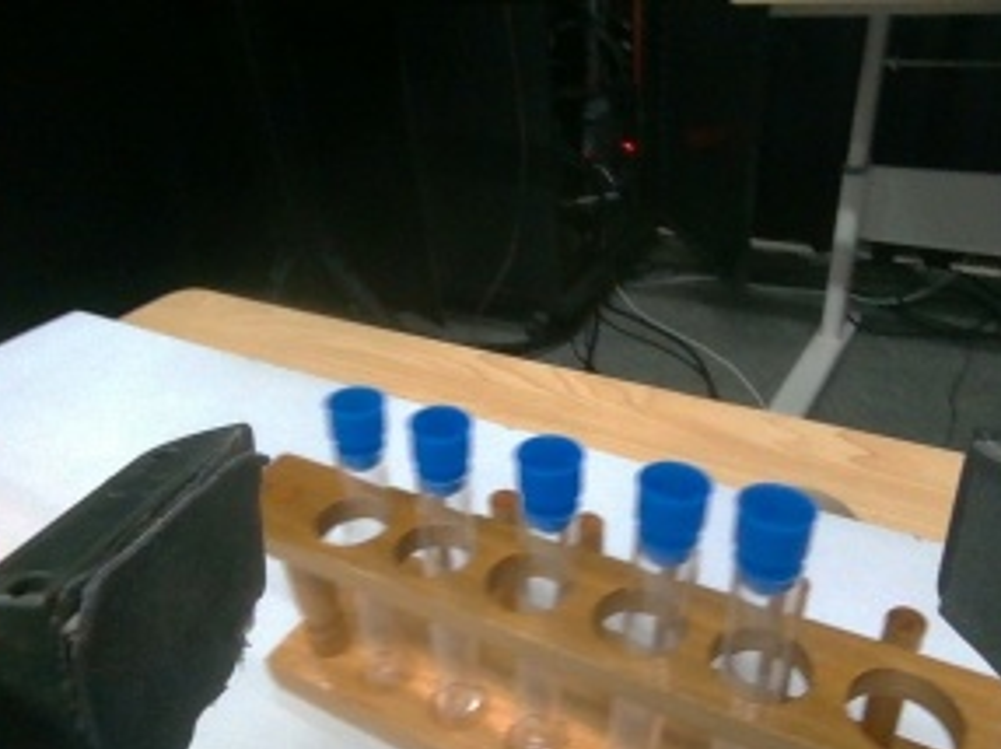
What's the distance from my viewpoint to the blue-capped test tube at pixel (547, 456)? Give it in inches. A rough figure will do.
Close to 7 in.
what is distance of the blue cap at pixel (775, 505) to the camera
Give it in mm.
Somewhere near 156 mm.
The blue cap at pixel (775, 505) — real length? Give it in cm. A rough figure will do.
Around 2 cm long.
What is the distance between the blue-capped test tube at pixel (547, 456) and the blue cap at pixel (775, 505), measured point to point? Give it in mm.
My estimate is 52 mm.
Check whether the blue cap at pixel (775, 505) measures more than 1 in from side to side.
No
